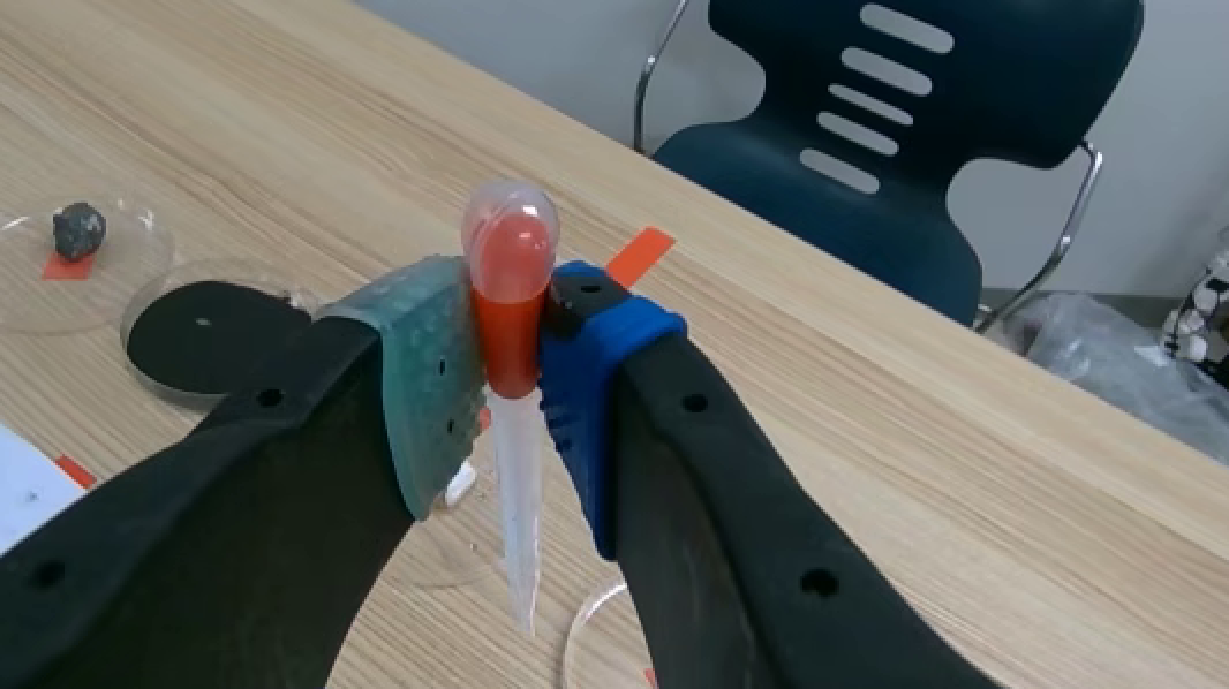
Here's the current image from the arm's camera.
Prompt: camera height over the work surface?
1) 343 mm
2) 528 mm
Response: 1)

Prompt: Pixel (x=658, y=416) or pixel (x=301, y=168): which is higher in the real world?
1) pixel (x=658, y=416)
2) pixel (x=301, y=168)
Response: 1)

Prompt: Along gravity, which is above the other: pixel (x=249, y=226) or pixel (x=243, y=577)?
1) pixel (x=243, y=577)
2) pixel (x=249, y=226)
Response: 1)

